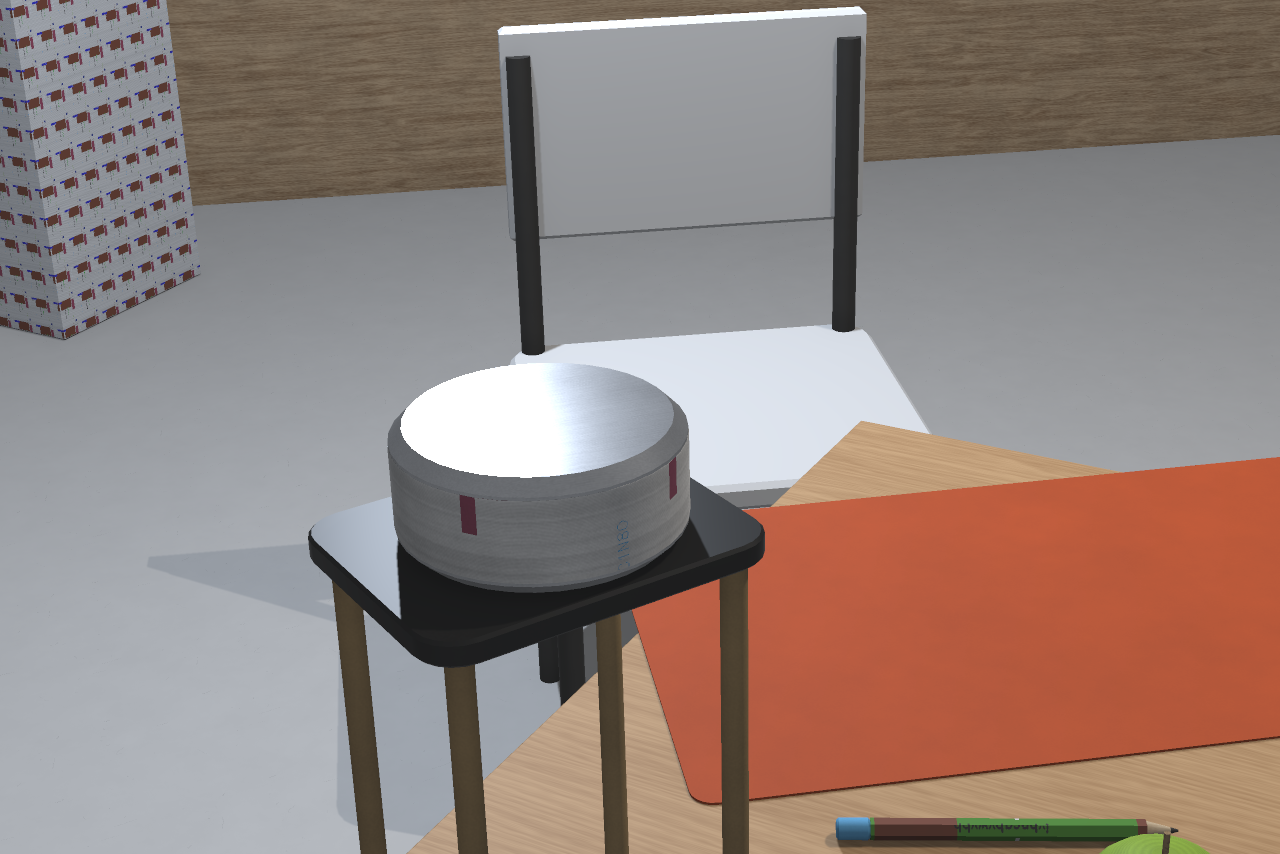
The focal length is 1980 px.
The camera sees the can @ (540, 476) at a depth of fifty-two centimetres.
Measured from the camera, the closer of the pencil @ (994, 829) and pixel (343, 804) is the pencil @ (994, 829).
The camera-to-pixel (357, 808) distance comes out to sixty-two centimetres.
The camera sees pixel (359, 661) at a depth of fifty-nine centimetres.
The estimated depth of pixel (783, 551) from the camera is one hundred ten centimetres.
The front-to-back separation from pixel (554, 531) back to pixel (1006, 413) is two hundred seventy-five centimetres.
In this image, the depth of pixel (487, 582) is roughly fifty-three centimetres.
